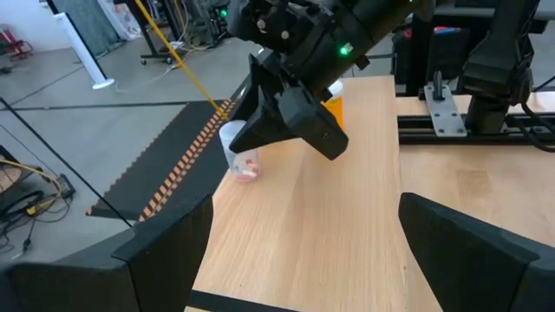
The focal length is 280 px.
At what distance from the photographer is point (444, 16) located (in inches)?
35.56

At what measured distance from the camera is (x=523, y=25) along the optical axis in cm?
39.7

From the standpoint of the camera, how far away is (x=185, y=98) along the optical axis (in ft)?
9.52

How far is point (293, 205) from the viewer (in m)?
0.28

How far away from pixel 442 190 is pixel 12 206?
2.70m

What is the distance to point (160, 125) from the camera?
256.1cm

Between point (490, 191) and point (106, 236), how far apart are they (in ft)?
6.15

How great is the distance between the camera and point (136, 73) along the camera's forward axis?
3.81m

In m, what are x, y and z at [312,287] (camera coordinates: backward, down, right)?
(-0.212, 0.098, 0.025)

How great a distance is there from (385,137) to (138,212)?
176.3cm

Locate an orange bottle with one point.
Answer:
(332, 109)

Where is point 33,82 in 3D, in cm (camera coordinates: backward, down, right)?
(-403.2, -110.5, -358.1)

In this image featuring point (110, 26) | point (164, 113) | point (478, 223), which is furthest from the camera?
point (110, 26)

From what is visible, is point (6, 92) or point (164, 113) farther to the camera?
point (6, 92)

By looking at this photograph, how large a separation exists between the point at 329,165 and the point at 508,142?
0.38m

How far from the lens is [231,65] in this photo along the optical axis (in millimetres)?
3364

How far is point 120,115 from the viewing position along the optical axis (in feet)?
9.51

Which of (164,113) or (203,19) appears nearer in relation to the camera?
(164,113)
